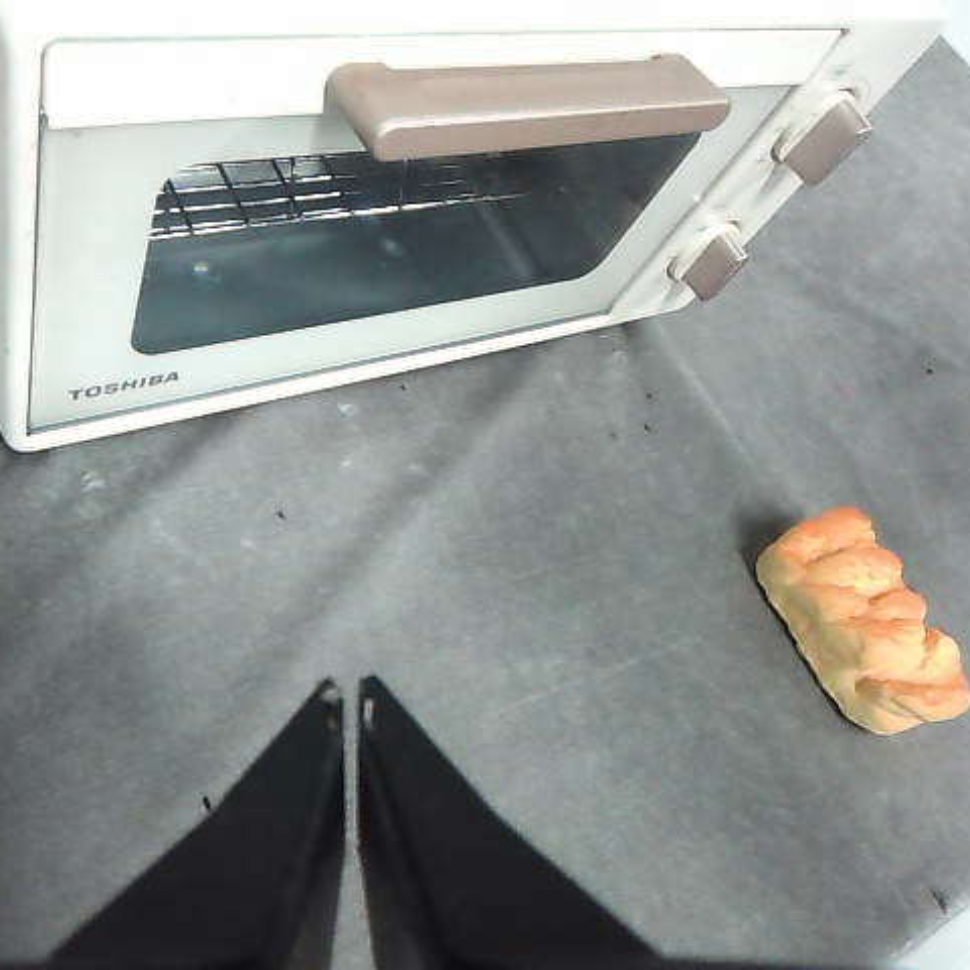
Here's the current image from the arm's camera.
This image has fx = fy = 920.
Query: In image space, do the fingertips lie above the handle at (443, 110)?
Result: No.
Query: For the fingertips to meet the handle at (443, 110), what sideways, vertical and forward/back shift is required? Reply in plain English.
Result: Estimate: 2.4 cm to the right, 8.0 cm up and 15.0 cm forward.
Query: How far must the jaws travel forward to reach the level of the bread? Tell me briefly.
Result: 23.4 cm more.
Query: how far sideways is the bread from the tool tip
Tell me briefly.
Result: Should be 23.3 cm to the right.
